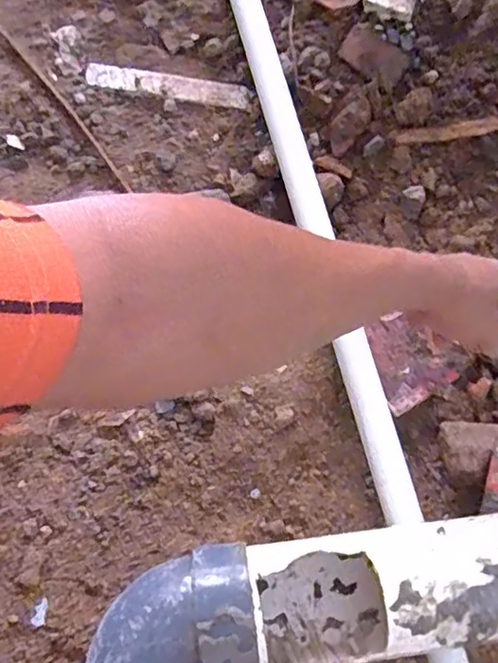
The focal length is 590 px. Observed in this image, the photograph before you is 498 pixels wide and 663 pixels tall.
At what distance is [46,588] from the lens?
510 millimetres

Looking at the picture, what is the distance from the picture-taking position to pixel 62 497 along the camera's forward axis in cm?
52.7

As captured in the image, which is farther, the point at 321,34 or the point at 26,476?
the point at 321,34

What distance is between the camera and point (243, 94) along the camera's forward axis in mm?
640

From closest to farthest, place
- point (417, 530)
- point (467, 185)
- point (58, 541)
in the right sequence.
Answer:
point (417, 530) < point (58, 541) < point (467, 185)

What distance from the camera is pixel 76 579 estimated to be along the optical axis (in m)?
0.515

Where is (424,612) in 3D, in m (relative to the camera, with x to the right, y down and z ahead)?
(0.120, 0.193, 0.417)

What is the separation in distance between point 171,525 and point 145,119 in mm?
420

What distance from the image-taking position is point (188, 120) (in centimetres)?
64.2

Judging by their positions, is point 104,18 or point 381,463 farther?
point 104,18

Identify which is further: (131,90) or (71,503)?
(131,90)

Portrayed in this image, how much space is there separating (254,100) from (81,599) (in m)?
0.521

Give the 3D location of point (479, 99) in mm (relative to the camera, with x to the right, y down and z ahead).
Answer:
(229, -231, 589)

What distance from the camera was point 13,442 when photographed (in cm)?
53.2

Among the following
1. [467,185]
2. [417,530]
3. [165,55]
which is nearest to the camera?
[417,530]

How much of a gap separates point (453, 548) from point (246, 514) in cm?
18.3

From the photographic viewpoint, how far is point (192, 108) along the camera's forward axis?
64.2 centimetres

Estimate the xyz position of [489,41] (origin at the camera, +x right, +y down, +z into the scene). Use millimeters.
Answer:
(237, -287, 584)

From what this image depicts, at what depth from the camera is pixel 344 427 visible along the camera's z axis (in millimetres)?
567

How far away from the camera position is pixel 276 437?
1.825 ft

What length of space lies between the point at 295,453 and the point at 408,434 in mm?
112

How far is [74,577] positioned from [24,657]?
71 mm

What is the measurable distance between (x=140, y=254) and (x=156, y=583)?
1.016 feet
